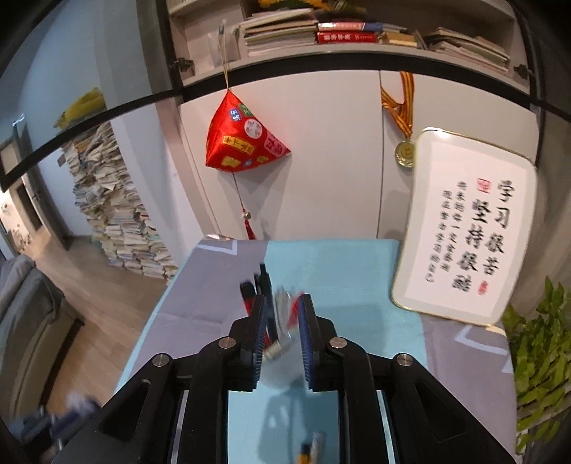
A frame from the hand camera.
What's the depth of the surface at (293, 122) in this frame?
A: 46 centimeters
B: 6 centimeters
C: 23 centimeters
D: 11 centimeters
A
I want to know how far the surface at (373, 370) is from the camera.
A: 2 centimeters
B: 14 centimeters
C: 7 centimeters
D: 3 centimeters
C
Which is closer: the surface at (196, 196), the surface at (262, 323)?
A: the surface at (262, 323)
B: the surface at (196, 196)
A
